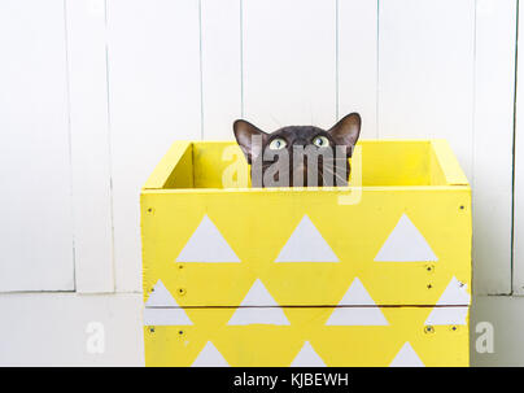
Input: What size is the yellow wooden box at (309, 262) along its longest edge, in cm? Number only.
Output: 28.1
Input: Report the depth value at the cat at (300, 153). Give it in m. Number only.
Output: 1.009
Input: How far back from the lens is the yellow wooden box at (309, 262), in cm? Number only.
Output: 90.6
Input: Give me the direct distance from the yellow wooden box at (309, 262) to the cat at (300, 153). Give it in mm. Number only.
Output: 142
